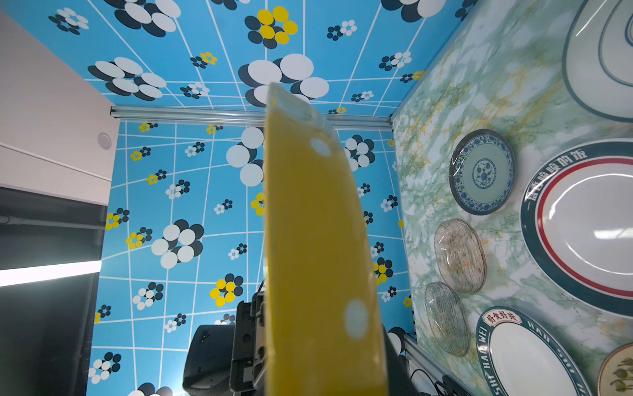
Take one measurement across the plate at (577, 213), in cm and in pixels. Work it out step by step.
Physical span ≈ 17.7 cm
Edges: (576, 146), (576, 297)
Span in the image = 297 − 146 = 151 px
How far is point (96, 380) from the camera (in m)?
0.622
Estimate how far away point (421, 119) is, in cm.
63.1
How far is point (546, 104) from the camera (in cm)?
31.9
